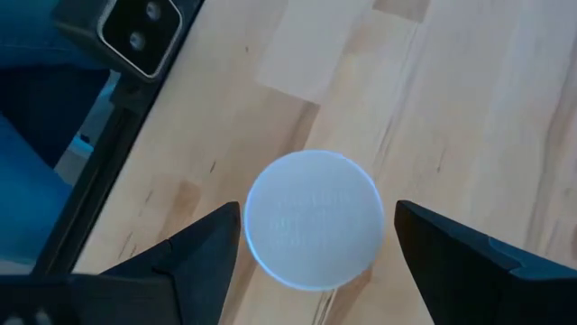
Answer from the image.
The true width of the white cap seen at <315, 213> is 46 millimetres.
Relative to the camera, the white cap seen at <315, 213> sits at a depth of 97 millimetres.
